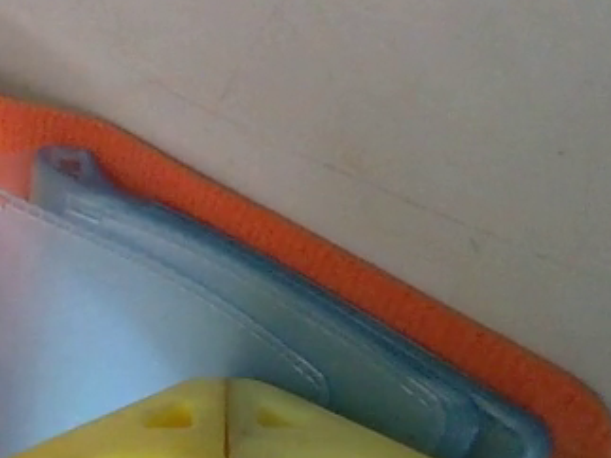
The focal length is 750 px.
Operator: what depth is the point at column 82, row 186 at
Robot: Somewhere near 9.9 centimeters.
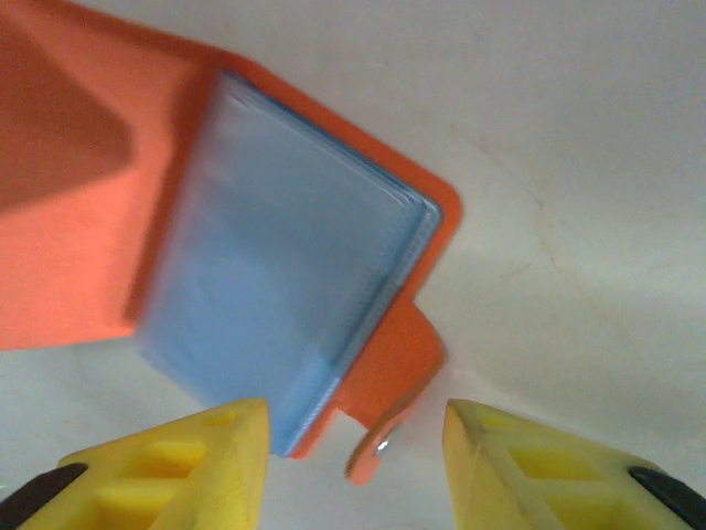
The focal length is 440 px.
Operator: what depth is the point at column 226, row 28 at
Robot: Somewhere near 11.8 centimeters.
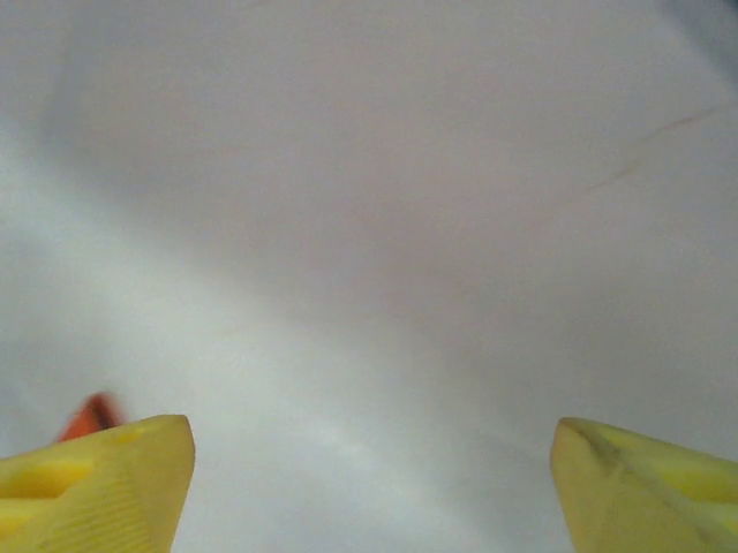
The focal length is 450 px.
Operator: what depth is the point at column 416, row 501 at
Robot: Somewhere near 16.6 centimeters.
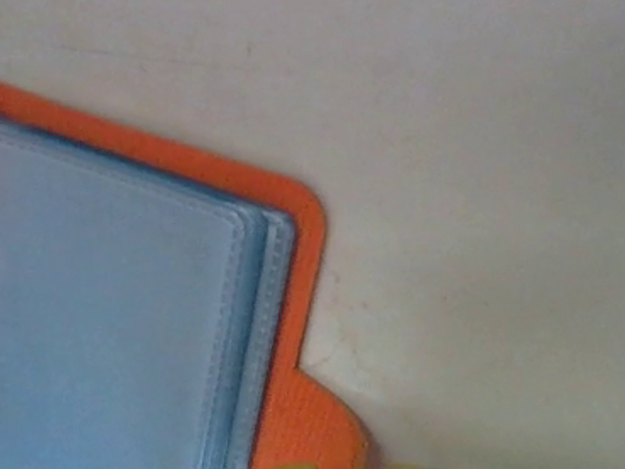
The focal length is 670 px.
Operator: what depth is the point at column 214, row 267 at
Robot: Somewhere near 10.2 centimeters.
